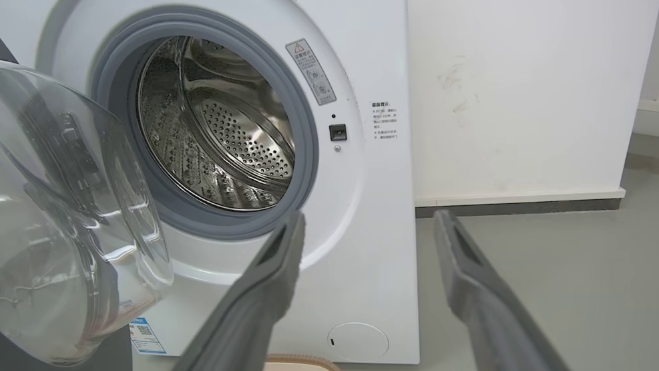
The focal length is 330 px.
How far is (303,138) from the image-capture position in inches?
18.16

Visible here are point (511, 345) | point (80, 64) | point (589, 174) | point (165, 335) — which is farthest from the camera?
point (589, 174)

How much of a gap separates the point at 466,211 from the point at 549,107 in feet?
1.288

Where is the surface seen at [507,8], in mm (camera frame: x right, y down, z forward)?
(450, -451, 809)

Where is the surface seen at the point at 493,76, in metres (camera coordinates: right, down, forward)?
(0.449, -0.302, 0.882)

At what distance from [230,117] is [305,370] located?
0.627 meters

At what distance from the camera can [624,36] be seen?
771 mm

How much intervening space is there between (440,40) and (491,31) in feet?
0.430

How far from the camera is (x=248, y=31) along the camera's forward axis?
1.383ft

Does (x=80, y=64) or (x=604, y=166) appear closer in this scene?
(x=80, y=64)

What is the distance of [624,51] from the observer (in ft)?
2.575

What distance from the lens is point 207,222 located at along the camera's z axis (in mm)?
583

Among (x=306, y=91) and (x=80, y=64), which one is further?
(x=80, y=64)

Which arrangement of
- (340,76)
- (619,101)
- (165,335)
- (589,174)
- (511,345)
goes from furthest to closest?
(589,174)
(619,101)
(165,335)
(340,76)
(511,345)

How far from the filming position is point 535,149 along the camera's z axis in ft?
3.069

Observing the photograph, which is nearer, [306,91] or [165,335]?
[306,91]

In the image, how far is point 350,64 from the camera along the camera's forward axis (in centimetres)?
39.3

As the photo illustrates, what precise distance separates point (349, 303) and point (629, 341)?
0.577 m

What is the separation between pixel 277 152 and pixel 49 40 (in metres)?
0.492

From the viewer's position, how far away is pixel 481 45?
857 millimetres

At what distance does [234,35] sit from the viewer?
16.70 inches

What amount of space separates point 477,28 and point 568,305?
721mm

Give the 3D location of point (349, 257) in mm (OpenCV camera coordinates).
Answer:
(31, 113, 512)
